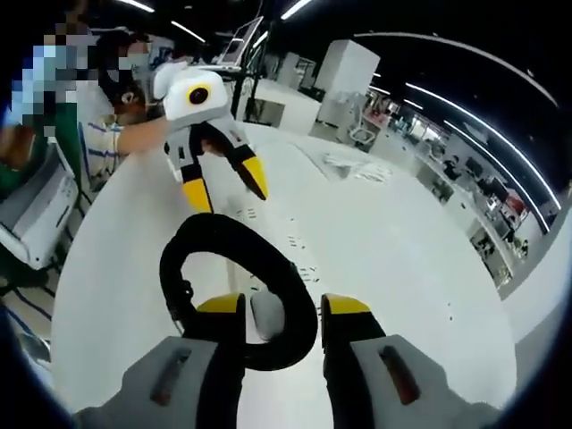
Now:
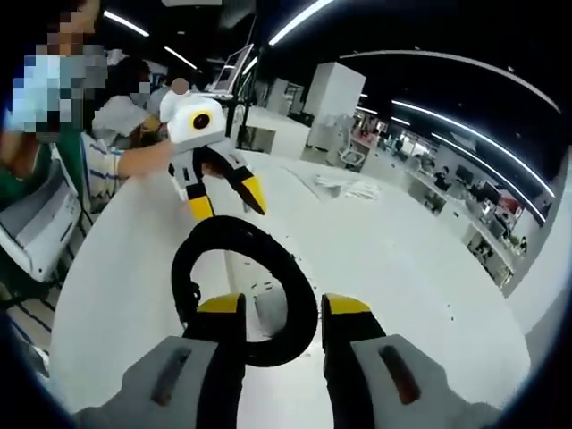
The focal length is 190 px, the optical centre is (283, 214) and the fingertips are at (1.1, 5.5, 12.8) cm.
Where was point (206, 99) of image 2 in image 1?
[206, 72]
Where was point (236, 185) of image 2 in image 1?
[236, 165]
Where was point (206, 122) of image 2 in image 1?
[205, 97]
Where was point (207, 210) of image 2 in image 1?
[202, 195]
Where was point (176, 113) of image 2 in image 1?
[172, 88]
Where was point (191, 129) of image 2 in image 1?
[188, 104]
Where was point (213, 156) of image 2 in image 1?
[213, 133]
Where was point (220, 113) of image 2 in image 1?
[220, 86]
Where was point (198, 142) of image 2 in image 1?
[196, 118]
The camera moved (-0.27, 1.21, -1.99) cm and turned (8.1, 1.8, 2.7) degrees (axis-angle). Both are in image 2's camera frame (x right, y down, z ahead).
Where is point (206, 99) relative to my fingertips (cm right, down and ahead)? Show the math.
Match in image 1: (206, 72)
Lens distortion: too large to triangulate
Depth ≈ 20.9 cm
Right of the camera ≈ -10.4 cm
Down from the camera ≈ -15.6 cm
Offset = (right, down, depth) − fingertips = (-10.4, -15.6, 20.9) − (1.1, 5.5, 12.8) = (-11.5, -21.1, 8.1) cm
Would the fingertips close on that exact spot? no
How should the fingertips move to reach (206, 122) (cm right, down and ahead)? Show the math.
Match in image 1: (205, 97)
Lens distortion: too large to triangulate
Depth ≈ 21.5 cm
Right of the camera ≈ -10.1 cm
Down from the camera ≈ -12.0 cm
Offset = (right, down, depth) − fingertips = (-10.1, -12.0, 21.5) − (1.1, 5.5, 12.8) = (-11.2, -17.5, 8.7) cm
Would the fingertips close on that exact spot? no
